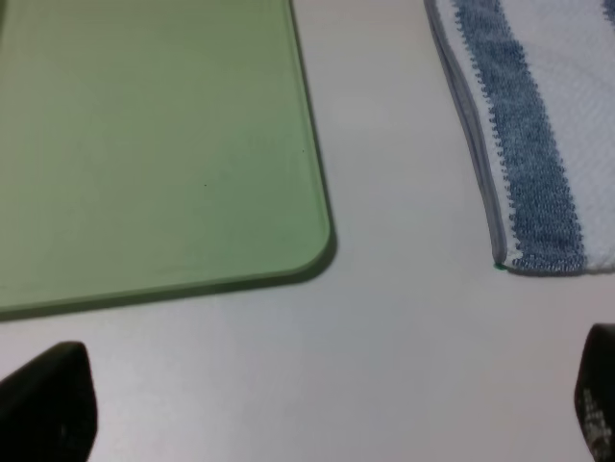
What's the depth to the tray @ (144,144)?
Along the camera's viewing axis, the tray @ (144,144) is 447 millimetres out.
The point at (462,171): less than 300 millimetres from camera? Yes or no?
no
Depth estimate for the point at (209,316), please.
Looking through the camera, the point at (209,316) is about 378 millimetres away.
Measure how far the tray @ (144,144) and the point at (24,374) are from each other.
The actual distance between the tray @ (144,144) and the point at (24,374) is close to 362 millimetres.
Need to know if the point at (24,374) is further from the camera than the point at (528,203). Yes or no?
no
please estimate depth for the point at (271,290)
The point at (271,290) lies at roughly 386 millimetres from the camera.
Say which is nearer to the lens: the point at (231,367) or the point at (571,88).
Between the point at (231,367) and the point at (571,88), the one more in the foreground is the point at (231,367).
